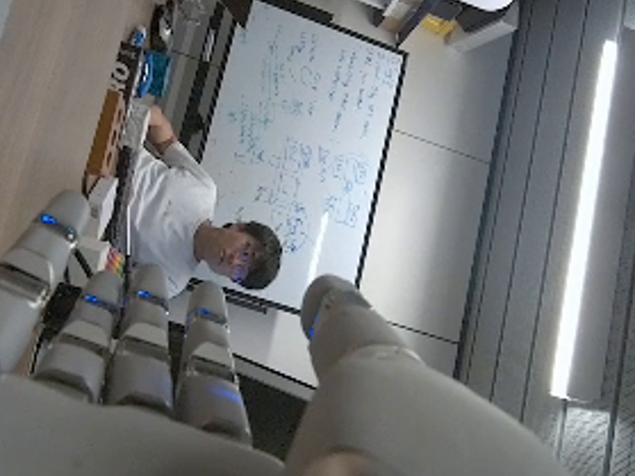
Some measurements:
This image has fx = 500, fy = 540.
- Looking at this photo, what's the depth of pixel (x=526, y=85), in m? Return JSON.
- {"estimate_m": 2.888}
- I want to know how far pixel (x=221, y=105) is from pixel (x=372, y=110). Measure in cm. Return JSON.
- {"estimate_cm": 69.1}
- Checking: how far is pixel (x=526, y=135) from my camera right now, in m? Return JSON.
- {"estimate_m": 2.740}
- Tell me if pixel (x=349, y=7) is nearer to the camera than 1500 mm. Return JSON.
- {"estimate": false}
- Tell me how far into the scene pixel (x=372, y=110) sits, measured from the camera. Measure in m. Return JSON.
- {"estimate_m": 2.433}
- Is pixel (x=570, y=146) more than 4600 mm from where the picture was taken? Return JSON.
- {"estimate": false}
